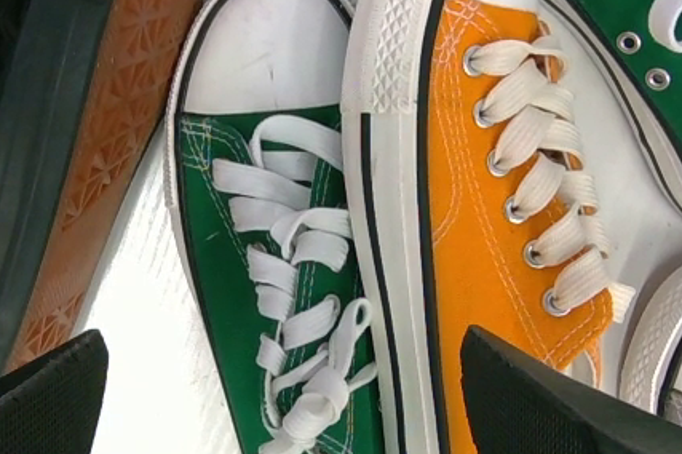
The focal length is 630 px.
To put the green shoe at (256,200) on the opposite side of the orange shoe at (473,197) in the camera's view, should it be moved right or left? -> Right.
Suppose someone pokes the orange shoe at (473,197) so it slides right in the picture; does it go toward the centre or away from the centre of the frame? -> Away from the centre.
